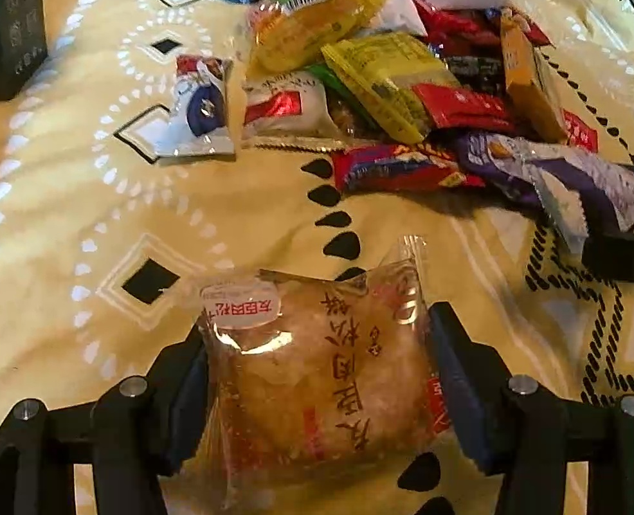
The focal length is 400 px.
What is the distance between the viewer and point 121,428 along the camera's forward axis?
0.066 meters

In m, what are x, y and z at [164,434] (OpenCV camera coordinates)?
(-0.030, 0.036, 0.069)

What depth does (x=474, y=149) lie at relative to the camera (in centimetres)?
20.1

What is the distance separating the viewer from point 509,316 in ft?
0.584

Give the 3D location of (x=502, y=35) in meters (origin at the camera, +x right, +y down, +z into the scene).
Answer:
(0.144, -0.169, 0.246)

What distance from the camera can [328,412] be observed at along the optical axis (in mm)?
94

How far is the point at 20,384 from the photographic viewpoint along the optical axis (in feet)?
0.396

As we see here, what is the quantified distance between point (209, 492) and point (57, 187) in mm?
160

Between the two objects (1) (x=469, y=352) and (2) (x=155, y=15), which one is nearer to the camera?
(1) (x=469, y=352)

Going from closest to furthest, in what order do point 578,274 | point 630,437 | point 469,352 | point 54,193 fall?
point 630,437 < point 469,352 < point 54,193 < point 578,274

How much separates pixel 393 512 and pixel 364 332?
7.8cm

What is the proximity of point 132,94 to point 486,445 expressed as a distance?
0.252 metres

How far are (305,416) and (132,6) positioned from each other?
14.09 inches

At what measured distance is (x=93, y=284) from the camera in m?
0.151

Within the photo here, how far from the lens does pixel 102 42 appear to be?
0.240m

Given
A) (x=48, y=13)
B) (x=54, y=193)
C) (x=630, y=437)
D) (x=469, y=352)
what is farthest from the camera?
(x=48, y=13)

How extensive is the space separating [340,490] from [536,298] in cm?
13.6

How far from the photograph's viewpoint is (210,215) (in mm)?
183

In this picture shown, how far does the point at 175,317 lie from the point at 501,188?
184 millimetres

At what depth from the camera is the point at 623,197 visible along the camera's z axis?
0.372 feet

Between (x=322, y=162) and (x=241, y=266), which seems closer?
(x=241, y=266)

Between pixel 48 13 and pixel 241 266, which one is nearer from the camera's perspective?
pixel 241 266

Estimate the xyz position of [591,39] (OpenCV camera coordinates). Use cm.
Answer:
(43.0, -32.6, 43.4)
